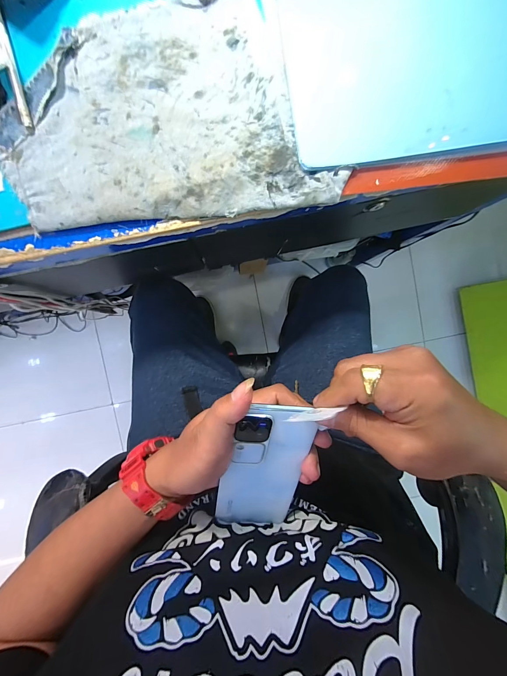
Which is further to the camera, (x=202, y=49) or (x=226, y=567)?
(x=202, y=49)

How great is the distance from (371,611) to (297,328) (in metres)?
0.437

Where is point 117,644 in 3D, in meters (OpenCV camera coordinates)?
(-0.091, 0.207, 0.196)

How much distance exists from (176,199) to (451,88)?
294mm

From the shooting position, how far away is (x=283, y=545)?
0.260 metres

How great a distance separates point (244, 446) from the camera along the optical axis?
0.792 ft

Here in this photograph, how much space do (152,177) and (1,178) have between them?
0.467 feet

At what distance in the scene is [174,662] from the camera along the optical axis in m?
0.186

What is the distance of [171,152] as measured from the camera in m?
0.283

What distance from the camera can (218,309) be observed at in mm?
1103

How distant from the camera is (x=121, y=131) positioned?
11.08 inches

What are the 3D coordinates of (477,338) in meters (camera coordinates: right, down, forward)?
(0.805, 0.001, 1.044)

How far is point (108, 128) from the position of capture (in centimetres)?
28.1

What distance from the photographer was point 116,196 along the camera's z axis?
0.921 feet

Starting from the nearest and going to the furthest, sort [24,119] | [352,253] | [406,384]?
1. [406,384]
2. [24,119]
3. [352,253]

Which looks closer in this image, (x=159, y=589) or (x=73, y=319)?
(x=159, y=589)

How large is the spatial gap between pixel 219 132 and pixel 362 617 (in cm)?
42.0

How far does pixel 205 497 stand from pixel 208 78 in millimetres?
423

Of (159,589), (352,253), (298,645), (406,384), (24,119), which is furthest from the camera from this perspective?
(352,253)

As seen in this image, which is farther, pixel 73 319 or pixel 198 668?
pixel 73 319

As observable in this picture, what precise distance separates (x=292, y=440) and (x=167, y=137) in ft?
1.008

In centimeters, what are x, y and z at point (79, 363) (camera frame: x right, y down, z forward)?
(-95.9, 14.1, 159.8)

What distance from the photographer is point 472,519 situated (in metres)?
0.422
